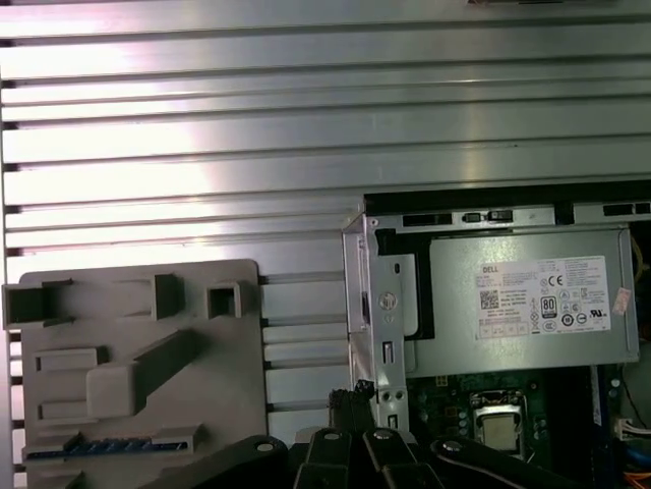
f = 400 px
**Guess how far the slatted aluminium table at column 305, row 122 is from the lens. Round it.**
38 cm

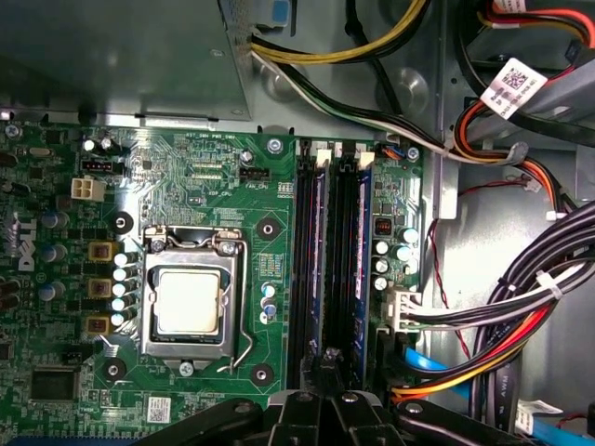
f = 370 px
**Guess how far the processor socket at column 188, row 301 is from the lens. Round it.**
18 cm

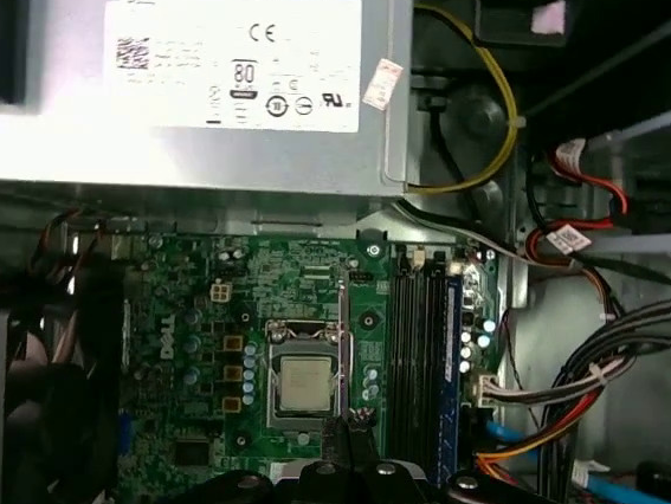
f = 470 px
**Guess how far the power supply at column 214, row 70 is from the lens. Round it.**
14 cm

